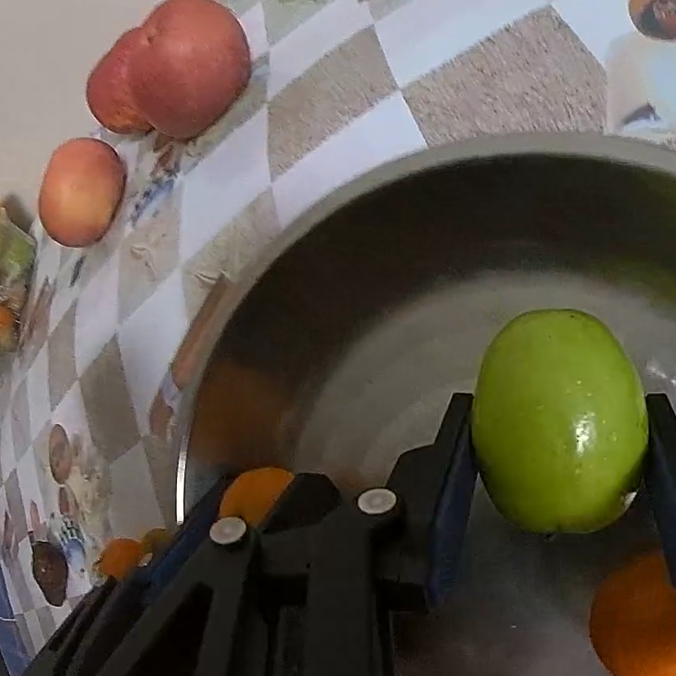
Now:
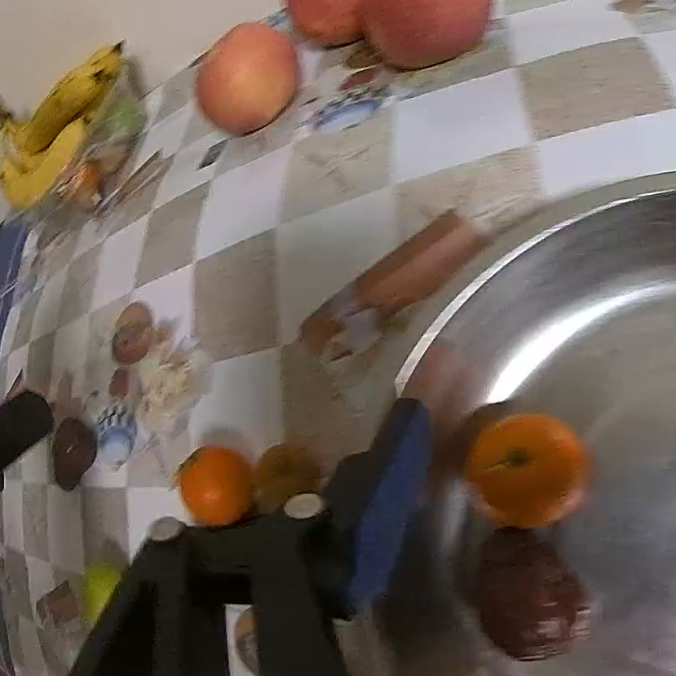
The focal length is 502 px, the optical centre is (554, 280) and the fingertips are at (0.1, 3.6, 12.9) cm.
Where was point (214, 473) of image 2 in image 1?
[113, 563]
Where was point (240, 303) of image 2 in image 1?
[114, 406]
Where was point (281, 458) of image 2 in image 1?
[150, 540]
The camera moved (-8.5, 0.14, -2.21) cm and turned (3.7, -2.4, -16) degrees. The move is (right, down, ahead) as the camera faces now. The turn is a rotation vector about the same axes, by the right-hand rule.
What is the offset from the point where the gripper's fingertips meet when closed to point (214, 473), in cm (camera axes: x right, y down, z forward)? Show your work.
Same point in image 1: (113, 563)
Lens distortion: too large to triangulate
Depth: about 15.3 cm
Right of the camera: about -13.4 cm
Down from the camera: about 7.6 cm
Offset = (right, down, depth) - fingertips = (-13.4, 7.6, 15.3) - (0.1, 3.6, 12.9) = (-13.5, 4.0, 2.4) cm
Between the fingers? no
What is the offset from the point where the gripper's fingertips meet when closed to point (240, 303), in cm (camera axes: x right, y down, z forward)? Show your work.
Same point in image 1: (114, 406)
Lens distortion: too large to triangulate
Depth: about 21.2 cm
Right of the camera: about -15.5 cm
Down from the camera: about 1.2 cm
Offset = (right, down, depth) - fingertips = (-15.5, 1.2, 21.2) - (0.1, 3.6, 12.9) = (-15.6, -2.4, 8.3) cm
Between the fingers? no
